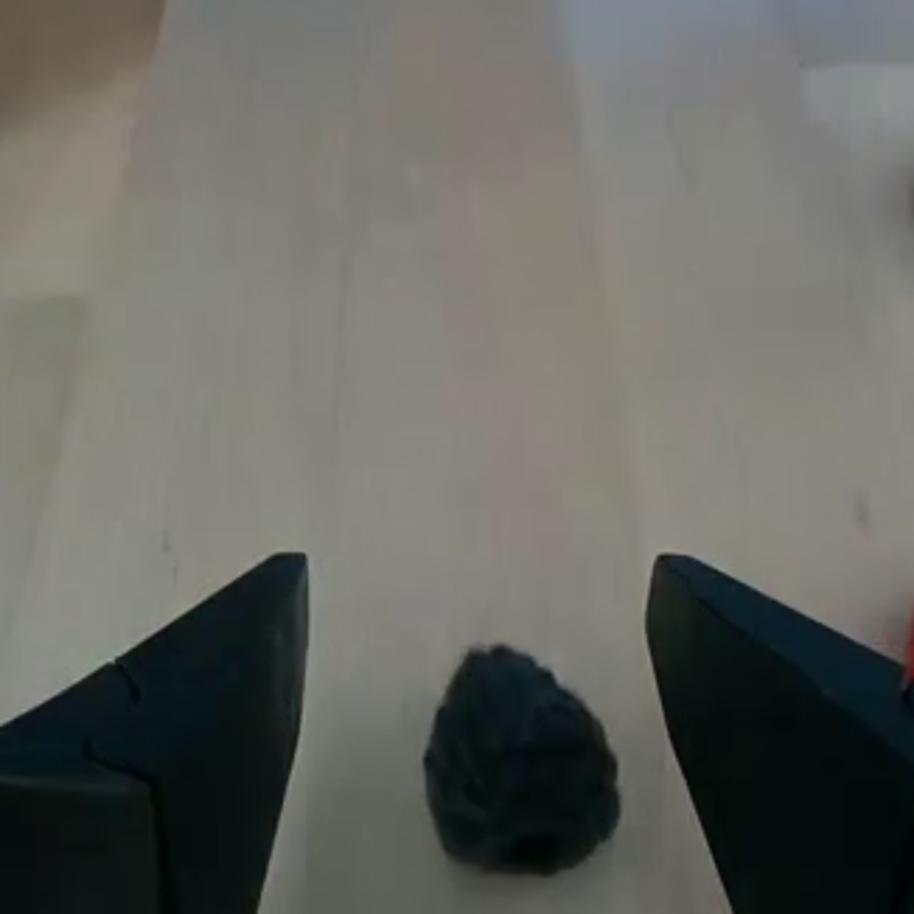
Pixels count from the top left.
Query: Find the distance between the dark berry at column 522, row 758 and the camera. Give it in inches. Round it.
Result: 4in
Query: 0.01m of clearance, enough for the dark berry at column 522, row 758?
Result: no
